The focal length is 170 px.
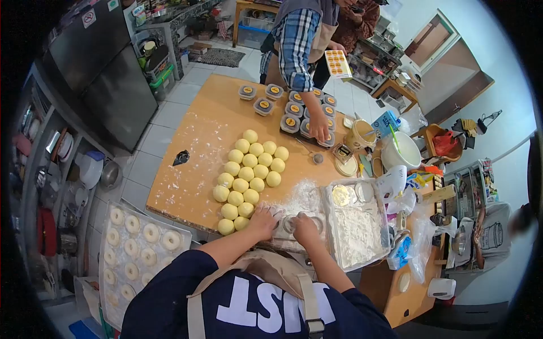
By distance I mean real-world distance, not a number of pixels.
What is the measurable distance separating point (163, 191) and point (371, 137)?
3.026 feet

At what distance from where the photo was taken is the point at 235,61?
1774 mm

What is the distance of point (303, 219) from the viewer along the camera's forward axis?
515 millimetres

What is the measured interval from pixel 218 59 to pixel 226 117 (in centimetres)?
165.9

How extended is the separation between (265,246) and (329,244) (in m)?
0.25

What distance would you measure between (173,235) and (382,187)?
2.864 ft

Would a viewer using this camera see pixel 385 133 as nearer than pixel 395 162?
No

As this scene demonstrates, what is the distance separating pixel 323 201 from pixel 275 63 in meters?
0.71

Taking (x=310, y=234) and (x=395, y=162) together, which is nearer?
(x=310, y=234)

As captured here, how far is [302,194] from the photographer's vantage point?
673 millimetres

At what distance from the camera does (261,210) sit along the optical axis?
22.47 inches

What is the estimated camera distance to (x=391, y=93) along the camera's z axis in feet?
6.87

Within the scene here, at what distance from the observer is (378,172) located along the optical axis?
79.7cm

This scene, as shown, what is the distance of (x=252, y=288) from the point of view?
218 millimetres

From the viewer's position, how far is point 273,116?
29.72 inches

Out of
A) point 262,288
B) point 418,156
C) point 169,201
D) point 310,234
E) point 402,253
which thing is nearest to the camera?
point 262,288

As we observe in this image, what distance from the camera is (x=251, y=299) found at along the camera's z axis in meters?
0.20

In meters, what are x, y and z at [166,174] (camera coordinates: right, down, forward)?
(-0.417, -0.007, 0.573)

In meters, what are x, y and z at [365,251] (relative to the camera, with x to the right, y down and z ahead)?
(0.386, 0.323, 0.625)

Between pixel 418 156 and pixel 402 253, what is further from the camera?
pixel 418 156

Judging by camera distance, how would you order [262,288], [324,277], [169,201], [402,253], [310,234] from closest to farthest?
[262,288]
[324,277]
[310,234]
[169,201]
[402,253]

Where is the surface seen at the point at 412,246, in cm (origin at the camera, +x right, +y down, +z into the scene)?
(68.2, 35.2, 60.8)

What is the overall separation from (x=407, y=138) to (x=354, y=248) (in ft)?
2.08
